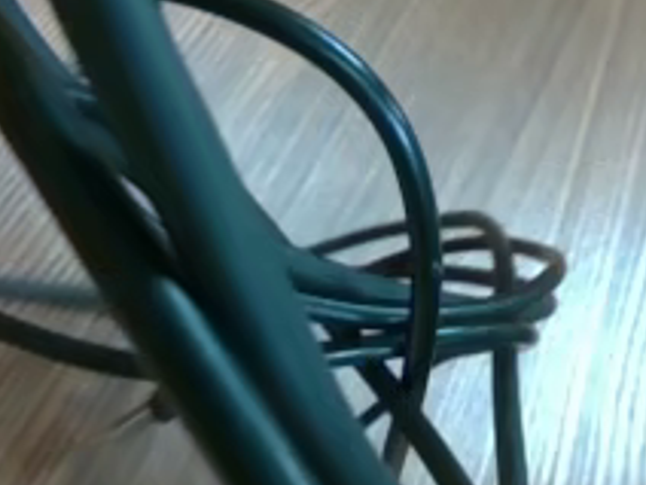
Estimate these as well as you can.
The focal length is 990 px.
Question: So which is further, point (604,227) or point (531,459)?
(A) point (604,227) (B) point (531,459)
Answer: A

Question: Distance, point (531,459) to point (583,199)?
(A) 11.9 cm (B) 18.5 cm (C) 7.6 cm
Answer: A

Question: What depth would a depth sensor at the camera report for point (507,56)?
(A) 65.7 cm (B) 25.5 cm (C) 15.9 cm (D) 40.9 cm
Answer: D

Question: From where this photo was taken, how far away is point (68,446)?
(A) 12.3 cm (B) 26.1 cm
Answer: B

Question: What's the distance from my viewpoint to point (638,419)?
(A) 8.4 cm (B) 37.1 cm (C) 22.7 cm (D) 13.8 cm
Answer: B

